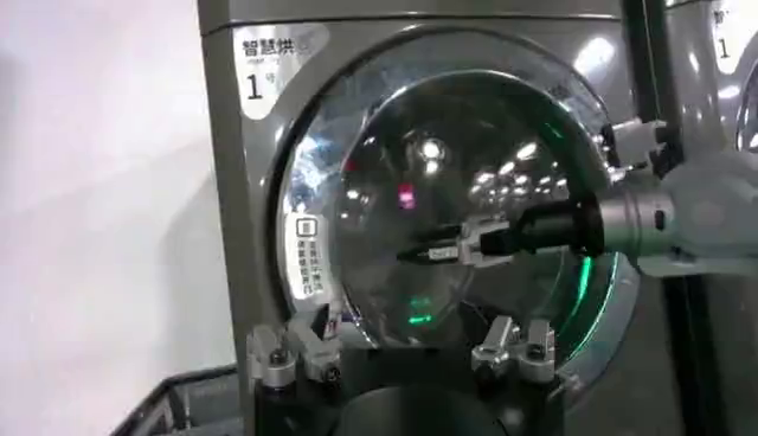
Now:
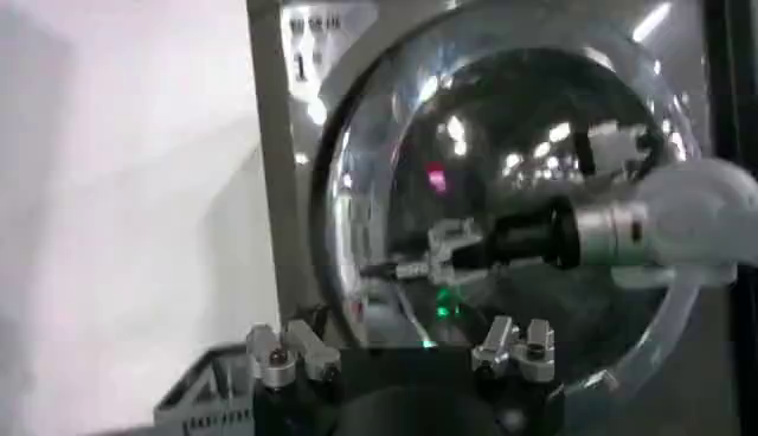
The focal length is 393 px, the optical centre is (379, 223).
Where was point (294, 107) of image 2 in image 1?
[247, 125]
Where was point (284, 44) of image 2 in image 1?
[237, 63]
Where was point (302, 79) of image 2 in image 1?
[255, 97]
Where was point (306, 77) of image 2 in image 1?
[259, 95]
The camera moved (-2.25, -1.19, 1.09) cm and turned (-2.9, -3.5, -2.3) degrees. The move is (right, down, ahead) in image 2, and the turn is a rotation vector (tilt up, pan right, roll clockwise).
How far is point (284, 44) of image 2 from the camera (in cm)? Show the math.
In image 1: (237, 63)
Lens distortion: small
Without the rotation = (237, 63) rotated by (2.9, 3.5, 2.3) degrees = (268, 38)
Disparity in x = 268 - 284 = -16 px
Pixels from centre = 268 - 379 = -111 px
Depth = (focal length * move right - pixels from centre * move ahead) / disparity = (393 * (-2.25) - (-111) * 1.09) / (-16) = (-884.25 - (-120.99)) / (-16) = -763.26 / (-16) = 47.7 cm
